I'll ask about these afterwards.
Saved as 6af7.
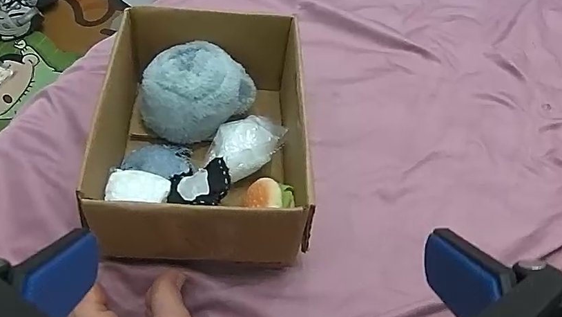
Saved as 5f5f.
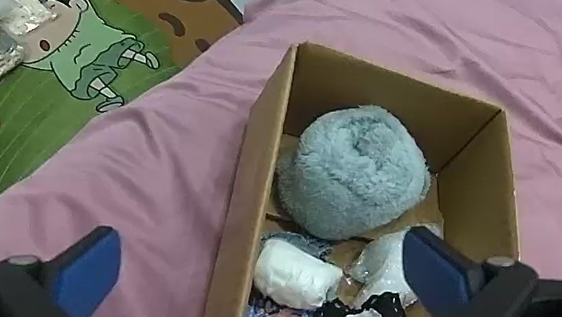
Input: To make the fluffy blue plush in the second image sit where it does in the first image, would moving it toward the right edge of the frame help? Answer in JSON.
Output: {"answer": "no"}
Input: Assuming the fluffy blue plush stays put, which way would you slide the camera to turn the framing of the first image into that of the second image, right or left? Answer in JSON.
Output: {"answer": "left"}
